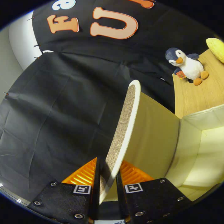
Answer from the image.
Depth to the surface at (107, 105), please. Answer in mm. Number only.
825

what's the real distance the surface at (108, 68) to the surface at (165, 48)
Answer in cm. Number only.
54.3

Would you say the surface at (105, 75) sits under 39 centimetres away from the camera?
No.

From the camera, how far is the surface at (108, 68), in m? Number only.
0.867

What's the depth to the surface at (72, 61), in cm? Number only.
89.3

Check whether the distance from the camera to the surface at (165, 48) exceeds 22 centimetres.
Yes.

